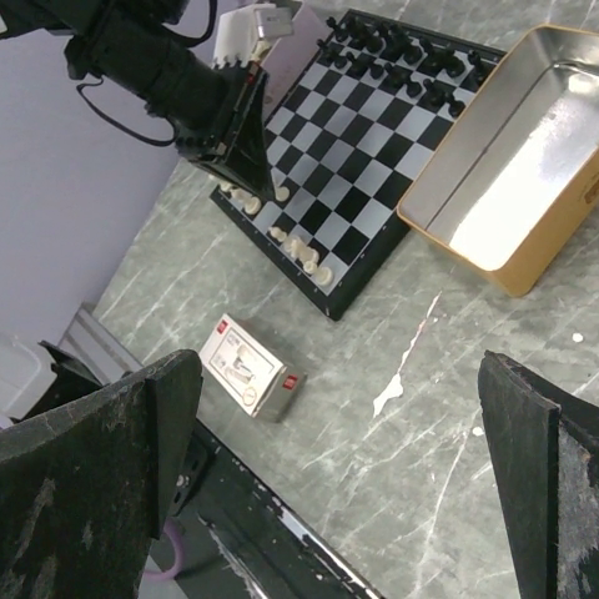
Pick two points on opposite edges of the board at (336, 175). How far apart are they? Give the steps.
Actual size ≈ 27.8 cm
Opposite edges: (273, 261), (441, 35)
Apparent size = √((441 − 273)² + (261 − 35)²) = 282 px
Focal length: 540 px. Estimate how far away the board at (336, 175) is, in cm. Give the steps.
Distance = focal length × actual size ÷ apparent size = 540 × 27.8 ÷ 282 = 53.2 cm
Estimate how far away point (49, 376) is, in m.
0.456
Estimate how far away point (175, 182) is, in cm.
75.9
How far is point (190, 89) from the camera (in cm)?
45.2
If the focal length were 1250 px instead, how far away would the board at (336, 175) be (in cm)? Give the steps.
Distance = focal length × actual size ÷ apparent size = 1250 × 27.8 ÷ 282 = 123.2 cm
